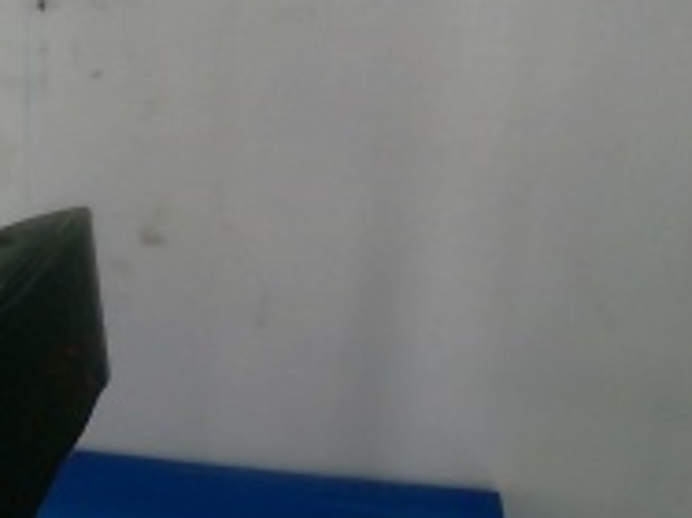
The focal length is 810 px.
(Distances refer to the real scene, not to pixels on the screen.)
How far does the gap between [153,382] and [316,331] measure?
5.7cm

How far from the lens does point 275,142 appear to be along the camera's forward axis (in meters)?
0.238

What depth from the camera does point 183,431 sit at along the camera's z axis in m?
0.269

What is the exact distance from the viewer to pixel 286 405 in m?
0.264

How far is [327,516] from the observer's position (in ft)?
0.817

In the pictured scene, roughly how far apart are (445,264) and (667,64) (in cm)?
8.6

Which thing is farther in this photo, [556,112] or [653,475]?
[653,475]

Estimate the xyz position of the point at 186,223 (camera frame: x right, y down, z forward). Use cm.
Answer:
(-4.9, -1.1, 24.7)

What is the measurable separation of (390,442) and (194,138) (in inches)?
4.53

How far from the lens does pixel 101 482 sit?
0.853 ft

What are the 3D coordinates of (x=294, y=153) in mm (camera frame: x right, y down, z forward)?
(-15, -32, 239)

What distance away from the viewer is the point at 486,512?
255 mm

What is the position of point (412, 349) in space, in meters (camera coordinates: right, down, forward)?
(0.021, 0.028, 0.255)

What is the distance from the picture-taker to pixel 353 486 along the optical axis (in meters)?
0.265

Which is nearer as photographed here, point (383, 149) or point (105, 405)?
point (383, 149)

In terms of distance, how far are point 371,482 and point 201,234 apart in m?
0.098

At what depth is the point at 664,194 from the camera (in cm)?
23.5

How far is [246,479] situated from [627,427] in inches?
4.83

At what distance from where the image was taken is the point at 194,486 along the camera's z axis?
0.856ft

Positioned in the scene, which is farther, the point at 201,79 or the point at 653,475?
the point at 653,475

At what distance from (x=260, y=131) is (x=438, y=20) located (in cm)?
6.1
